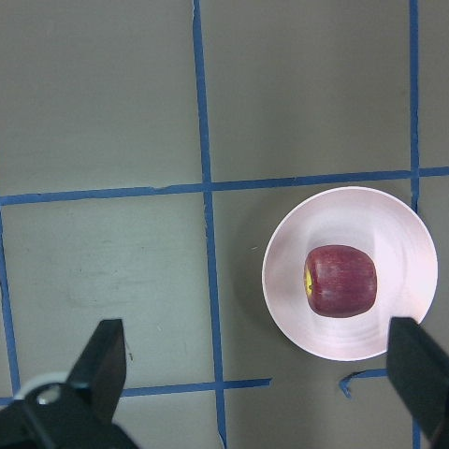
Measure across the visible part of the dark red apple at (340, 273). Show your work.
True span ≈ 7.3 cm
Edge pixels: (340, 245), (340, 317)
Span in the image = 317 - 245 = 72 px
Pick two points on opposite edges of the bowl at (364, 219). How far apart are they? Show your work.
True span ≈ 19.5 cm
Edge pixels: (279, 328), (417, 216)
Span in the image = sqrt((417 - 279)^2 + (328 - 216)^2) = 178 px
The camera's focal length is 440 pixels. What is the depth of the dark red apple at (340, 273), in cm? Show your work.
Distance = focal length * true span / span in the image = 440 * 7.3 / 72 = 44.6 cm
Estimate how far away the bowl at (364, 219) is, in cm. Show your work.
Distance = focal length * true span / span in the image = 440 * 19.5 / 178 = 48.2 cm
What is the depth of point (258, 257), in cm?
50.4
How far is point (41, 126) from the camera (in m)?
0.479
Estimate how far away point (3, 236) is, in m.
0.490
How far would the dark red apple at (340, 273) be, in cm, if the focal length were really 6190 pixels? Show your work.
Distance = focal length * true span / span in the image = 6190 * 7.3 / 72 = 627.6 cm
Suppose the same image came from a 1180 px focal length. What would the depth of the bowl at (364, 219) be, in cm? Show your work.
Distance = focal length * true span / span in the image = 1180 * 19.5 / 178 = 129.3 cm
